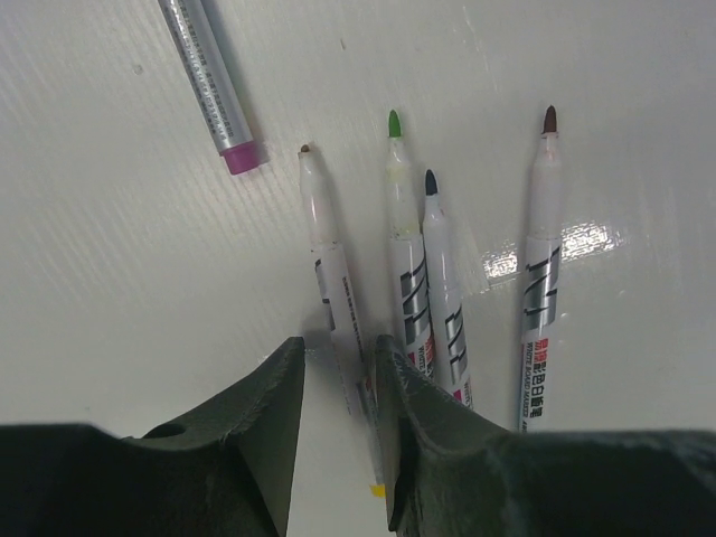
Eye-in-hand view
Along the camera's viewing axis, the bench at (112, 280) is 0.15 metres out.
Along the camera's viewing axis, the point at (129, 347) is 0.16 metres out.
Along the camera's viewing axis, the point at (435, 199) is 0.13 metres out.
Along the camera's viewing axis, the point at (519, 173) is 0.13 metres out.
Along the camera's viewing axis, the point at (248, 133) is 0.12 metres out.
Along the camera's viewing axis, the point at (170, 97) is 0.13 metres out.
